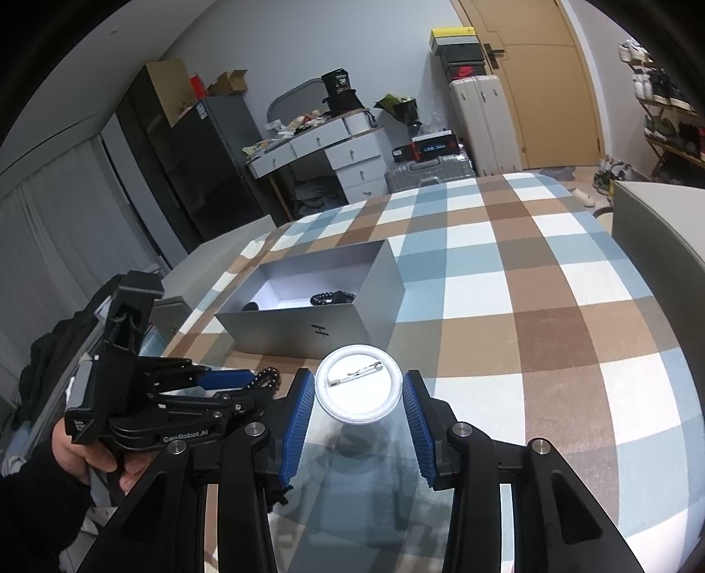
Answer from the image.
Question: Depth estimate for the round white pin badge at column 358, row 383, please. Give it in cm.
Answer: Estimated at 12.6 cm.

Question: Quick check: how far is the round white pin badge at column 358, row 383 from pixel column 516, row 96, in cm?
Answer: About 222.6 cm.

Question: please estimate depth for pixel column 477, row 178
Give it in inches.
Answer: Roughly 19.5 in from the viewpoint.

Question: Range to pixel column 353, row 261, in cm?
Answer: Its depth is about 28.4 cm.

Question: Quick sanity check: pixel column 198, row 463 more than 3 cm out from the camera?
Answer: Yes

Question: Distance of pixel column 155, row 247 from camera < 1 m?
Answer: No

